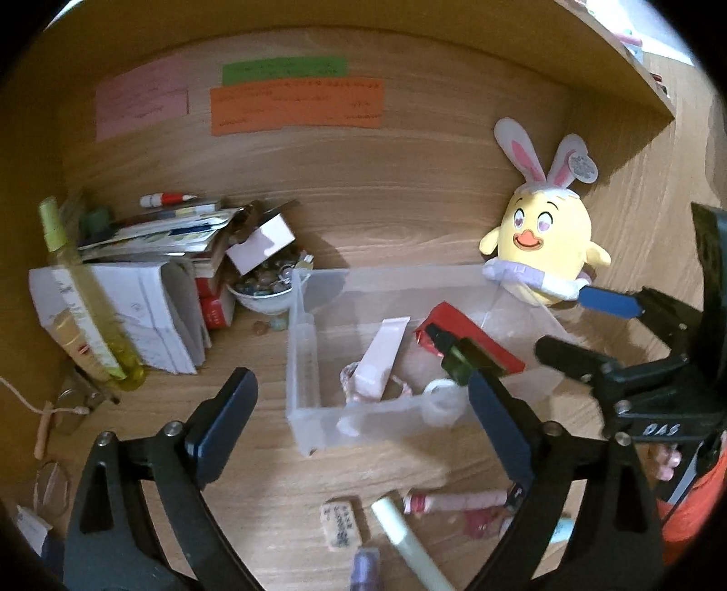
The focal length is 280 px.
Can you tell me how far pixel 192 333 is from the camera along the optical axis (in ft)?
0.809

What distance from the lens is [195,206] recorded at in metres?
0.263

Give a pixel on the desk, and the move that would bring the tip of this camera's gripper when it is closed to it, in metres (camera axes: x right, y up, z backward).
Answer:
[364, 218], offset (0.001, 0.138, -0.242)

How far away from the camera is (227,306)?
297 mm

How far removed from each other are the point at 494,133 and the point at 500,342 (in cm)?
29.5

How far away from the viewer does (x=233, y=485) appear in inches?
6.67

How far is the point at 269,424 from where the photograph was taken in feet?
0.727

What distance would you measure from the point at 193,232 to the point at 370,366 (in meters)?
0.212

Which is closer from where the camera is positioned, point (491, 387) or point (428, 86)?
point (491, 387)

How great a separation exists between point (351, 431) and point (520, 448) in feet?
0.475

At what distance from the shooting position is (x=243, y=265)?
0.285 m

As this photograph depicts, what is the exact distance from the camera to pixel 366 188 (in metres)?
0.349

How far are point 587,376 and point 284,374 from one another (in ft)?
0.848

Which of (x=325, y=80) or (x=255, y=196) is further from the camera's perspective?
(x=255, y=196)

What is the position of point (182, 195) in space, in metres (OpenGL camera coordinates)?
(-0.222, 0.121, -0.275)

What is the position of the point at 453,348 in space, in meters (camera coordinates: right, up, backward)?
(0.084, -0.051, -0.248)

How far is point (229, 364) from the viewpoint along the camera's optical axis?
27.1 centimetres

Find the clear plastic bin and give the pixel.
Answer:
[314,364]

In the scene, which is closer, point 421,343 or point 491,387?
point 491,387
